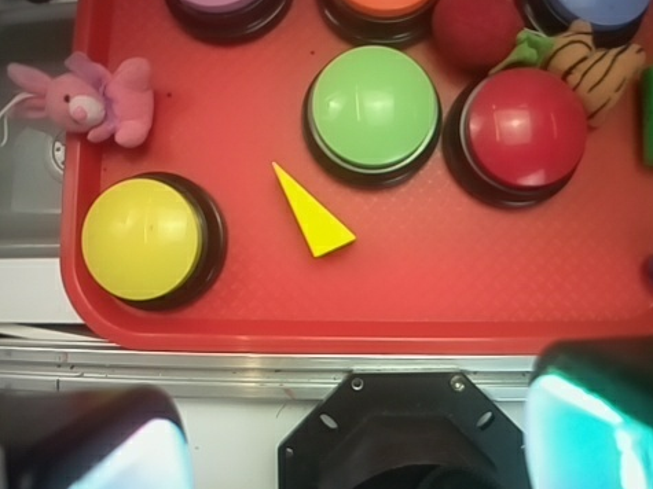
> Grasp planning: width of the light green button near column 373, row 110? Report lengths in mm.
roughly 77 millimetres
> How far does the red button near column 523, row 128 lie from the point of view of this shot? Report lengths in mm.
roughly 256 millimetres
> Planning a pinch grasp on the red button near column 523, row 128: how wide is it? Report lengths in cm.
roughly 7.5 centimetres
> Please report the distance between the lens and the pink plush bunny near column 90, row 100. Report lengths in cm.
roughly 24.9 centimetres
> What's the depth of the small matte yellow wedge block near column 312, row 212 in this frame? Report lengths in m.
roughly 0.261 metres
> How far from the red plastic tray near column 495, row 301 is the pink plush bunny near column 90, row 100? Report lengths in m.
roughly 0.269 metres
